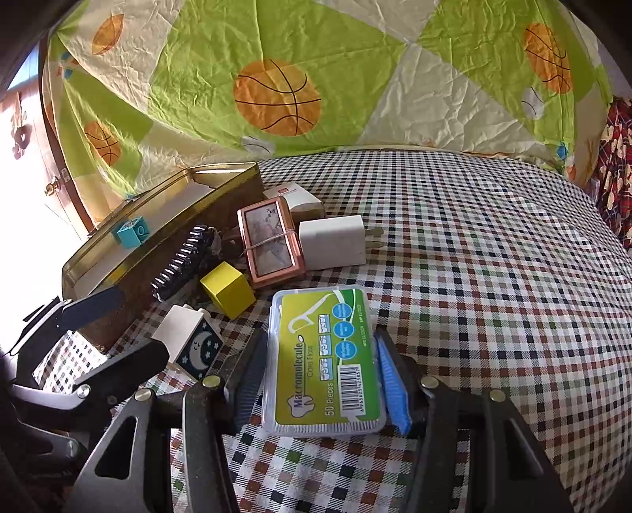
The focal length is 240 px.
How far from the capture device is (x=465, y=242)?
0.19m

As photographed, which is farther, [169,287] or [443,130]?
[443,130]

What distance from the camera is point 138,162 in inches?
17.47

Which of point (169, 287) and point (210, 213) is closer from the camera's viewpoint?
point (169, 287)

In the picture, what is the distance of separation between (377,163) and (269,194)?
0.627 feet

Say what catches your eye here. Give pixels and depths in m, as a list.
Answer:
- green dental floss box (323, 359): 0.101 m

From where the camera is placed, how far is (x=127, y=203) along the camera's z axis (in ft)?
1.59

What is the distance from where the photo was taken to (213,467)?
0.04 meters

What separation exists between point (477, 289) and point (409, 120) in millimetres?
330

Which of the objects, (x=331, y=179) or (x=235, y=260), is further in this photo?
(x=331, y=179)

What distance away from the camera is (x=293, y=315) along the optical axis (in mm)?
119

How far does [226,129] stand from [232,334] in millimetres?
414

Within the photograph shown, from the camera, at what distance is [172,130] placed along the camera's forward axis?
15.68 inches

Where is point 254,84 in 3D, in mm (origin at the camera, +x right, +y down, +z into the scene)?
(-111, -325, 317)

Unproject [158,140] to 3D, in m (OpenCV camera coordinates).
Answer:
(-0.376, -0.308, 0.414)

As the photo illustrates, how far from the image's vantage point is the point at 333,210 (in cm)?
25.9

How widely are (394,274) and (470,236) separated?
3.73 inches

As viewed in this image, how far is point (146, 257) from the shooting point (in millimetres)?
180
